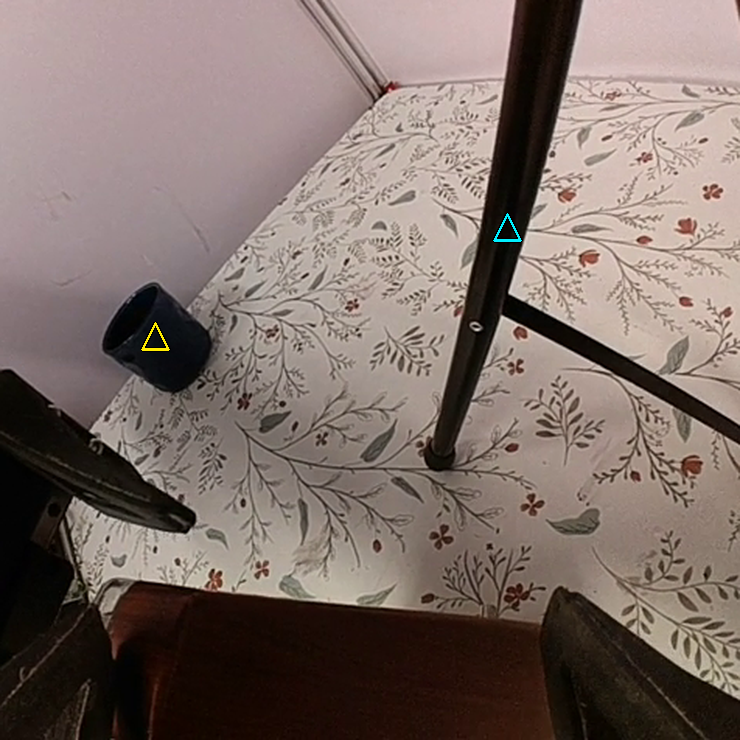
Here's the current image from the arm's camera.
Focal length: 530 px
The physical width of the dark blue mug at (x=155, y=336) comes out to 8 cm.
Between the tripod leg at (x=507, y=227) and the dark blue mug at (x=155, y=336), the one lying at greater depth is the dark blue mug.
